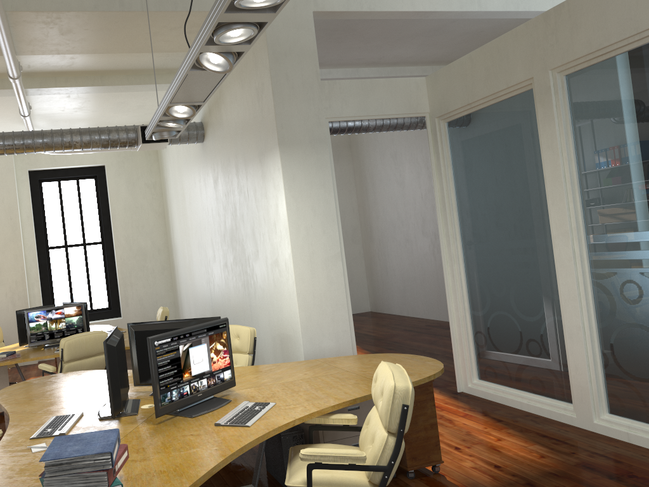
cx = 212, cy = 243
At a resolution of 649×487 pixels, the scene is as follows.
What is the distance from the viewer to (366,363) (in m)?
4.58

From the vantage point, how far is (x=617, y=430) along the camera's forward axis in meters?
4.32

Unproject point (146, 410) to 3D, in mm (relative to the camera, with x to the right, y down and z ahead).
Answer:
(-459, 1160, 3904)

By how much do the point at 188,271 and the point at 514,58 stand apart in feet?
22.1

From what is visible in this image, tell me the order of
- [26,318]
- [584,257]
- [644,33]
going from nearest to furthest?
[644,33] → [584,257] → [26,318]

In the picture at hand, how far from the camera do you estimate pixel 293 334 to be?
5.76 m

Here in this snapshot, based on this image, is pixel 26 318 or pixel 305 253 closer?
pixel 305 253

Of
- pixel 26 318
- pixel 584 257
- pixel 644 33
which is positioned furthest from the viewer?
pixel 26 318

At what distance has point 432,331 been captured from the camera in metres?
9.78

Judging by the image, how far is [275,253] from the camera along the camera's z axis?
603 cm

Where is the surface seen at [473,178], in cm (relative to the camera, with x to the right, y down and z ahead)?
(262, -65, 565)

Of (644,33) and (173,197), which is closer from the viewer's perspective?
(644,33)

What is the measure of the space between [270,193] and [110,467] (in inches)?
158

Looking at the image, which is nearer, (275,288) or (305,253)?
(305,253)

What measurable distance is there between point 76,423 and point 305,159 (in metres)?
3.36

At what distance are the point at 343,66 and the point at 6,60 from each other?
5.13 m

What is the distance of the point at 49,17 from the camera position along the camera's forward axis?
207 inches

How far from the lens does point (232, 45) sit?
10.1 ft

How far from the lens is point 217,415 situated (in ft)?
11.8

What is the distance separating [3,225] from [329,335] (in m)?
7.86

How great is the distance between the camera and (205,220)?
29.1ft

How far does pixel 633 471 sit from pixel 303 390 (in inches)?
88.3

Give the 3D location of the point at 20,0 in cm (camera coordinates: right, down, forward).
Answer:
(-173, -219, 507)
